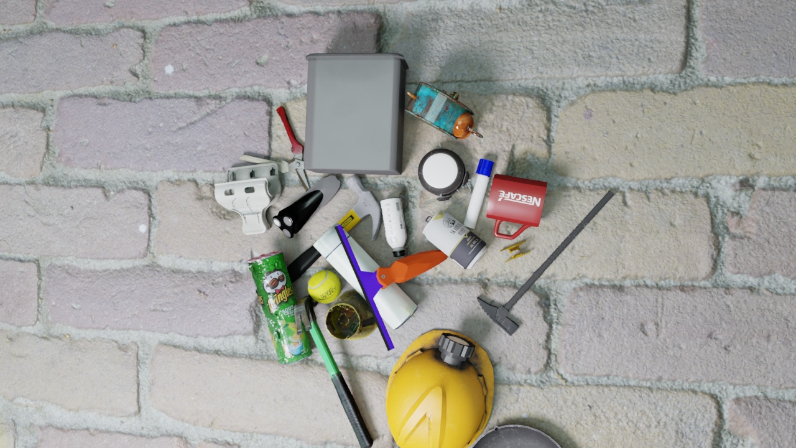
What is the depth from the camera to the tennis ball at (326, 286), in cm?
113.9
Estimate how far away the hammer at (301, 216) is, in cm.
116.6
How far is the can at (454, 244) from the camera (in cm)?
108.6
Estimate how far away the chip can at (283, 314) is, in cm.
113.8
